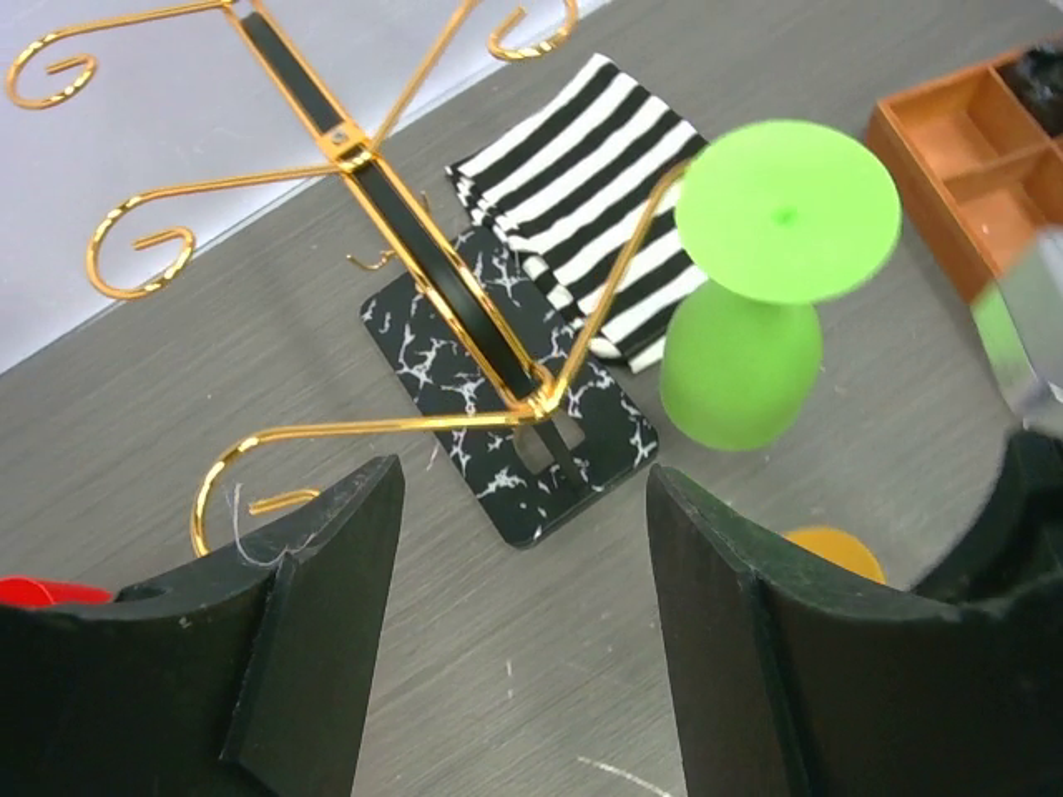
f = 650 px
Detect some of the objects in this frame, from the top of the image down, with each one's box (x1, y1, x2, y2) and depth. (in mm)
gold mug tree stand: [5, 0, 678, 556], 272 mm
orange wooden tray: [867, 48, 1063, 304], 482 mm
black and white striped cloth: [447, 55, 706, 372], 592 mm

